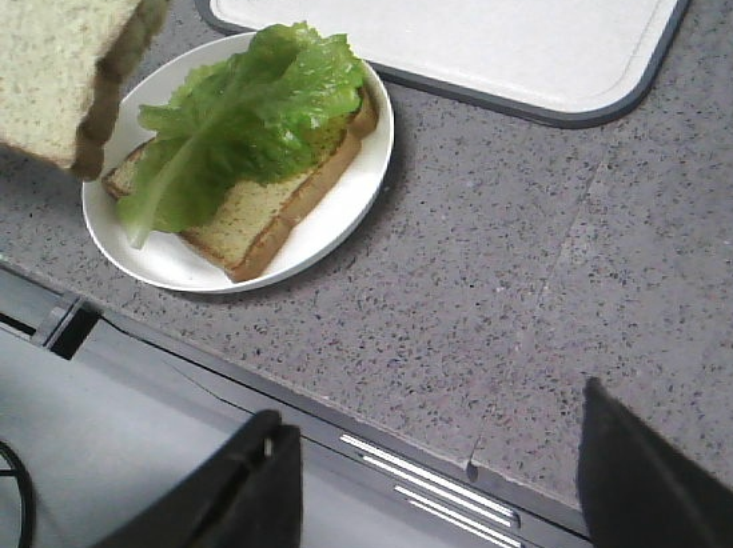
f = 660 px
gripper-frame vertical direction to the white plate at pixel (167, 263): down
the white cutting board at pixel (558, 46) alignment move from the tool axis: 7.6 centimeters right and 6.0 centimeters up
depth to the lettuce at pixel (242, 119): 35.1 centimeters
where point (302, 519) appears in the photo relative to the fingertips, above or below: below
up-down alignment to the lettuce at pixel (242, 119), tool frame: 2.5 centimeters up
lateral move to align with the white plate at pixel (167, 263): 14.7 centimeters left
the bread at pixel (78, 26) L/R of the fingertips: left
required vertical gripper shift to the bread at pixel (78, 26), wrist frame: 7.1 centimeters up
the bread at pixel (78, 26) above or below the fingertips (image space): above
